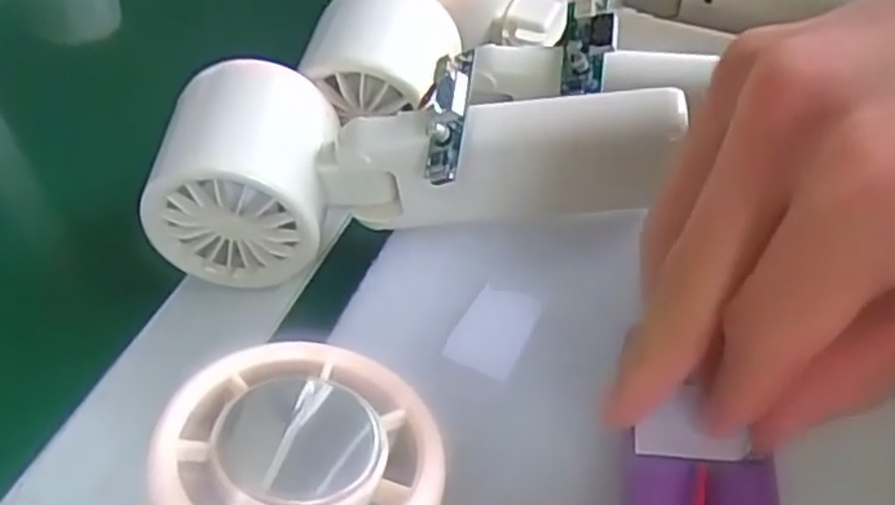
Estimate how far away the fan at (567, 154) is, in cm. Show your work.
Edge pixels: (153, 168), (650, 202)
True span ≈ 15.9 cm
Apparent span = sqrt((650 - 153)^2 + (202 - 168)^2) = 498 px
Focal length ≈ 830 px
Depth = focal length * true span / apparent span = 830 * 15.9 / 498 = 26.5 cm
